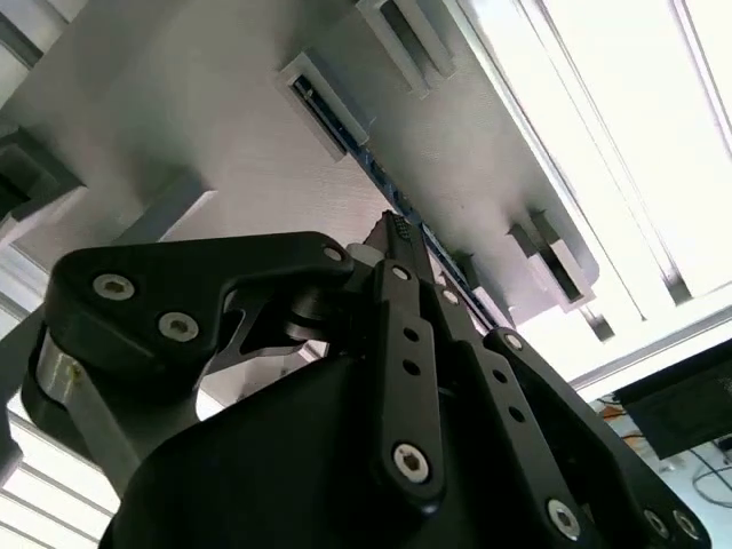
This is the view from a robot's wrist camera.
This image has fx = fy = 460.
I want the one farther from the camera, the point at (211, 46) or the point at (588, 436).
point at (211, 46)
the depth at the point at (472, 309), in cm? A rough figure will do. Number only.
19
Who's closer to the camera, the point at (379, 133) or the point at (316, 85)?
point at (316, 85)
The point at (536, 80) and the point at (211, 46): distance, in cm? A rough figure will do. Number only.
12
